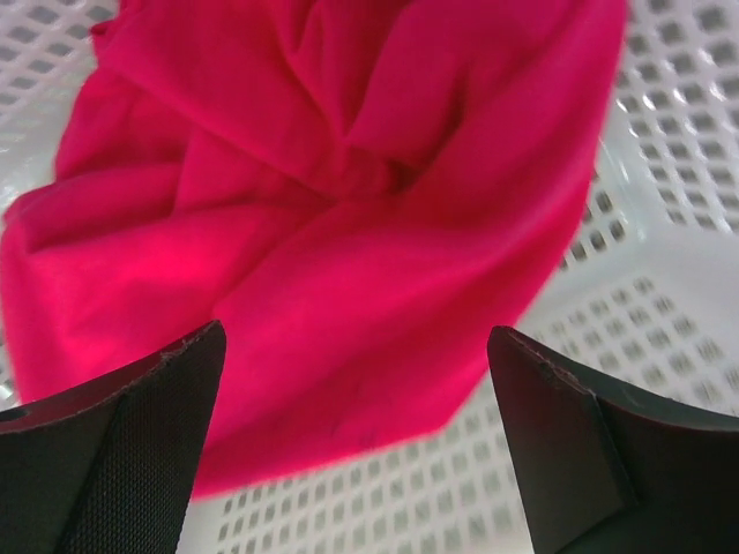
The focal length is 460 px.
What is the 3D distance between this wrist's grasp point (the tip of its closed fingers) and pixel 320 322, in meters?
0.032

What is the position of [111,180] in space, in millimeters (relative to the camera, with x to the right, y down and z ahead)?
(-109, -41, 188)

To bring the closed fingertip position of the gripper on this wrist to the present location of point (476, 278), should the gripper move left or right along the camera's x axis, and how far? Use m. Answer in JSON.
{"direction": "right", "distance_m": 0.045}

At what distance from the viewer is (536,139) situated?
15.4 centimetres

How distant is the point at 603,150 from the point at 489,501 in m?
0.152

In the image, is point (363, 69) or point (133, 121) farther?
point (133, 121)

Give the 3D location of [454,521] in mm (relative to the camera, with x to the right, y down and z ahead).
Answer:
(33, 95, 178)

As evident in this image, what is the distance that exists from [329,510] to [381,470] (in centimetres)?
3.1

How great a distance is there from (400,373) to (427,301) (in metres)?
0.033

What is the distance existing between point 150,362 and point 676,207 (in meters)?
0.196

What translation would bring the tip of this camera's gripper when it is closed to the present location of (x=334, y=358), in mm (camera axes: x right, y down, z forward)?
(-12, 14, 37)

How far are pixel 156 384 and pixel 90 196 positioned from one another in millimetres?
127

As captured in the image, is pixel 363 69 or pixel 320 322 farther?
pixel 320 322

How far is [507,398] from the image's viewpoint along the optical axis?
134 millimetres

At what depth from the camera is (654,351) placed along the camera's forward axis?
0.574 feet

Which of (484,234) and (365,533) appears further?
(365,533)

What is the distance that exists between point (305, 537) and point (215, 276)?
0.410 feet

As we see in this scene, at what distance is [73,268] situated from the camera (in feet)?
0.589

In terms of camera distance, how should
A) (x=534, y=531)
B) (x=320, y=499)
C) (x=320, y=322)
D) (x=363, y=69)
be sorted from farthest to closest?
(x=320, y=499), (x=320, y=322), (x=363, y=69), (x=534, y=531)

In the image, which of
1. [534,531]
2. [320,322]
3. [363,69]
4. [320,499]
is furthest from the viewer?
[320,499]

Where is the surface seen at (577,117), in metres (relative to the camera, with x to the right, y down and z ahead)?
(0.070, -0.055, 0.152)

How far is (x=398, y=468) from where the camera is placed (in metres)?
0.201

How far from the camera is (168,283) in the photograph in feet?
0.621

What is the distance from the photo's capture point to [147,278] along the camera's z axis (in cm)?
18.8

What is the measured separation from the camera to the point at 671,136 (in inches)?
6.35

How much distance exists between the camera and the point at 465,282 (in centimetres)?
17.8

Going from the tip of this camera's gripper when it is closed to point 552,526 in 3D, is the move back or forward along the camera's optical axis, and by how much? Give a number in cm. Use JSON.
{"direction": "back", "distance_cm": 4.6}
